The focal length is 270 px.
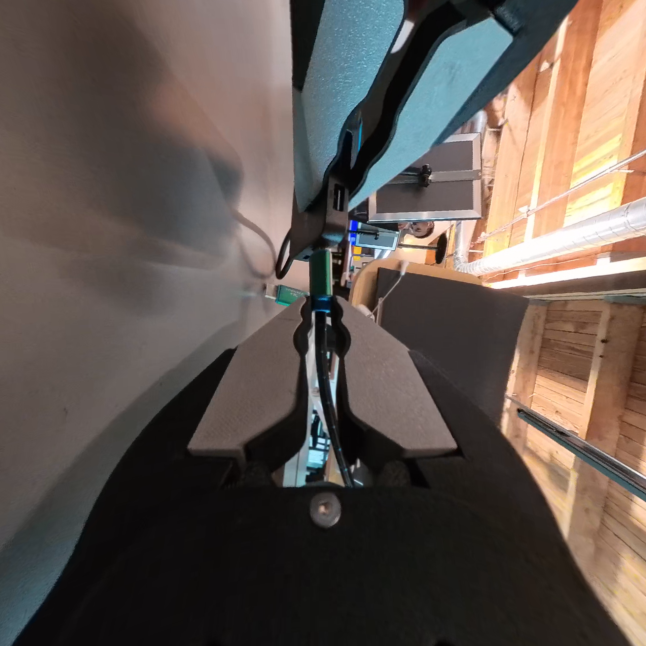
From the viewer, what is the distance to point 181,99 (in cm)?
10.1

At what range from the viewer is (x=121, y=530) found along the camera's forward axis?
1.96 inches

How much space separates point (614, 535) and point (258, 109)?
4186 mm

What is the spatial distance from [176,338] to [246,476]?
7.8cm

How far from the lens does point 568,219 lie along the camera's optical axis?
138.83 inches

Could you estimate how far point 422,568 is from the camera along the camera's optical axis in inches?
1.69

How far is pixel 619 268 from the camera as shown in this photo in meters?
1.657

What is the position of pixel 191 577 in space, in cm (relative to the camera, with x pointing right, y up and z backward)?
(-2.0, -3.9, -4.2)

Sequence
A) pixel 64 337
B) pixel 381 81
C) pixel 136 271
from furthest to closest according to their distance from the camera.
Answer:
pixel 381 81
pixel 136 271
pixel 64 337

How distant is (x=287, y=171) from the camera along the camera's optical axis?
9.57 inches

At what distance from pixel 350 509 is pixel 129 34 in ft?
0.442

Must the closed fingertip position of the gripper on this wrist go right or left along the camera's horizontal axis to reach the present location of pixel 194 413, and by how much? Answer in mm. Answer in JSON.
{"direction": "left", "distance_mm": 34}

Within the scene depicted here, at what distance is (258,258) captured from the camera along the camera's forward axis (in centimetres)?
19.9

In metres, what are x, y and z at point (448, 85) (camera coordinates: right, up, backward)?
(0.048, 0.090, -0.103)

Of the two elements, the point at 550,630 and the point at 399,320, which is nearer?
the point at 550,630

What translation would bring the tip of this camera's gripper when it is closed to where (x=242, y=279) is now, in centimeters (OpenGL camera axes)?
(-5.1, 1.4, -2.3)

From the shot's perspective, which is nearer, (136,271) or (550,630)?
(550,630)

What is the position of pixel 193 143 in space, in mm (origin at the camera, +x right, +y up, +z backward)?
(-53, 74, -112)

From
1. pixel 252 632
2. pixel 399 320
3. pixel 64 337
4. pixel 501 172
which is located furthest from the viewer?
pixel 501 172

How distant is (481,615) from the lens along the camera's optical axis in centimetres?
3.9

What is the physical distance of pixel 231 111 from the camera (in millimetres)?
137

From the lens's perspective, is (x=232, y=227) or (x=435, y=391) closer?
(x=435, y=391)

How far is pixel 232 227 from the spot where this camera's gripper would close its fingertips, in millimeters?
64

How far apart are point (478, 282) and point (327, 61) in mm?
386

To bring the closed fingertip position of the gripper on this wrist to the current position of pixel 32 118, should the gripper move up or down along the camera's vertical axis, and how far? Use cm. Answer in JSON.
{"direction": "up", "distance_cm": 3.0}

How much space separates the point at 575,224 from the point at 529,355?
6.669 ft

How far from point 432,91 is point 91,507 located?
18.6 cm
